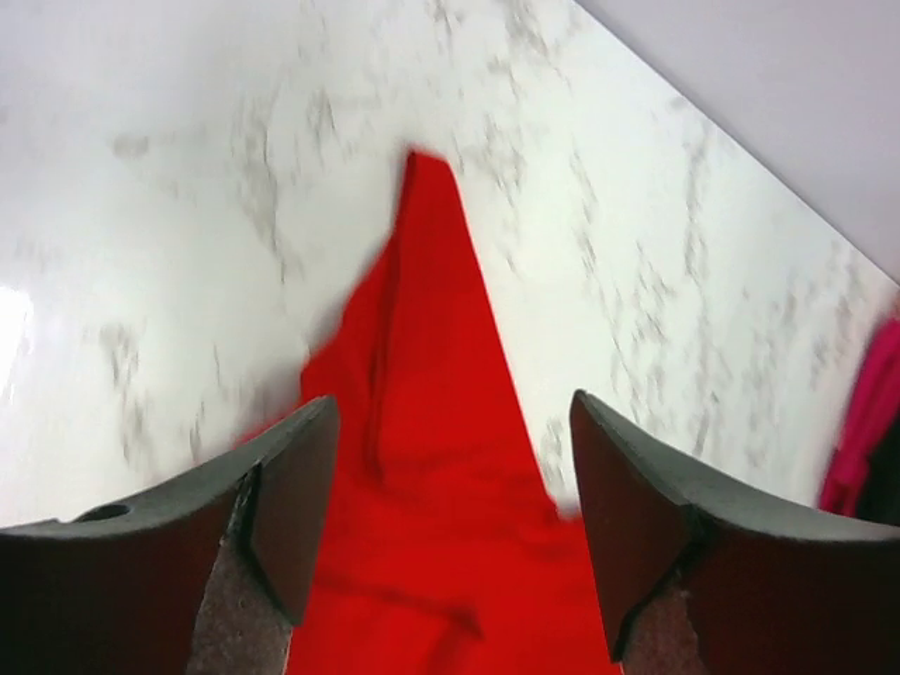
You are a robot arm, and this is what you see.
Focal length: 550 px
From fingertips to the cloth near [452, 570], what's the distance in inches? Leave out the unit. 7.7
